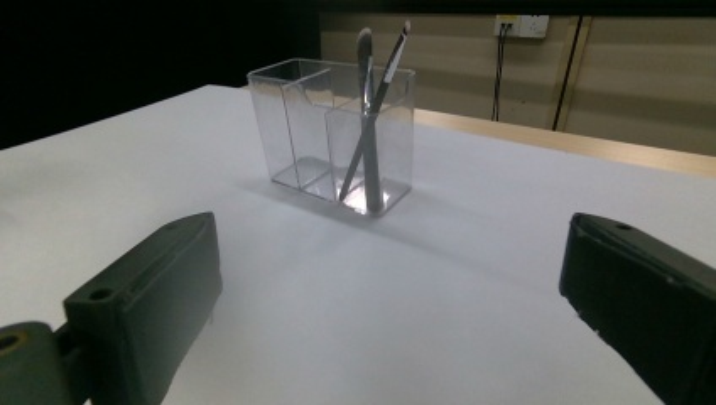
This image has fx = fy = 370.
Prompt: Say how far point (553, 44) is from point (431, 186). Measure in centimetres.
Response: 119.7 cm

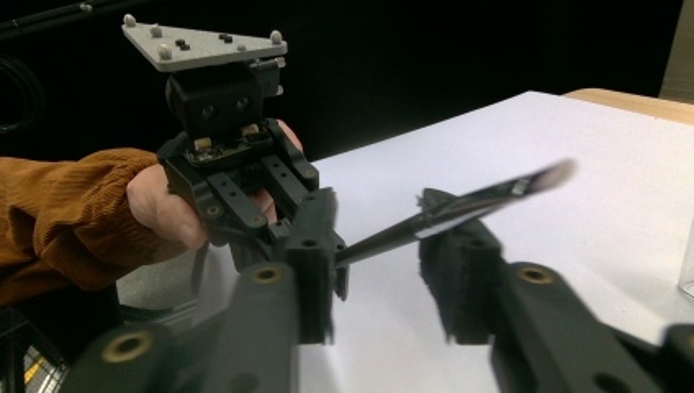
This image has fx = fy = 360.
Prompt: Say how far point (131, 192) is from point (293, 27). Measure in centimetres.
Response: 56.6 cm

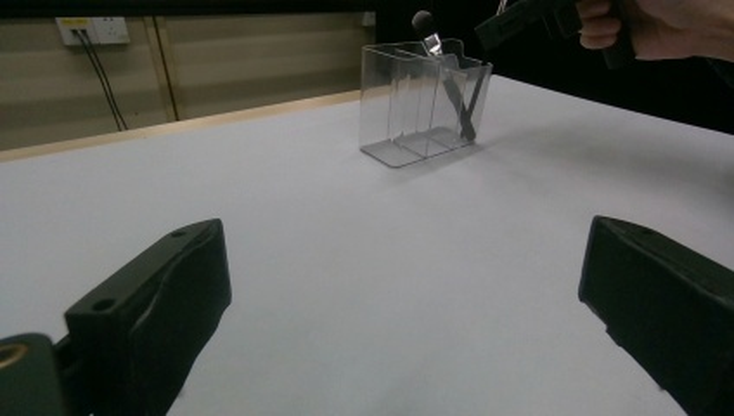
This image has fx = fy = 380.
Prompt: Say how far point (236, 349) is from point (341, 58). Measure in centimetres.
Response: 170.3 cm

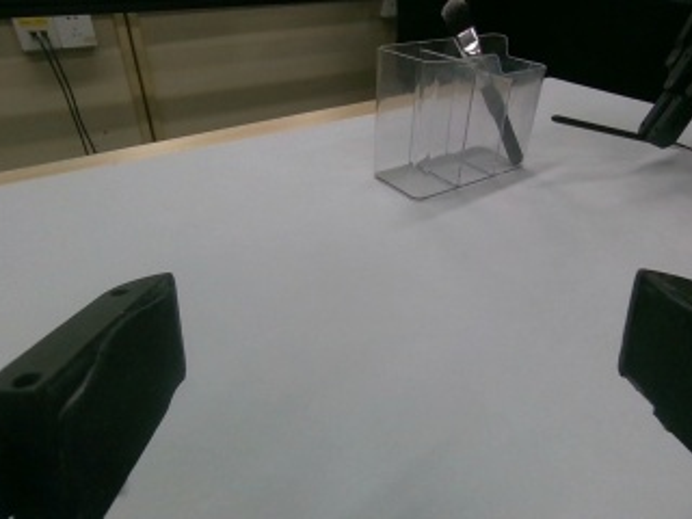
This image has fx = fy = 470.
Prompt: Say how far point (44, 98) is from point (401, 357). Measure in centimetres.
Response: 136.7 cm

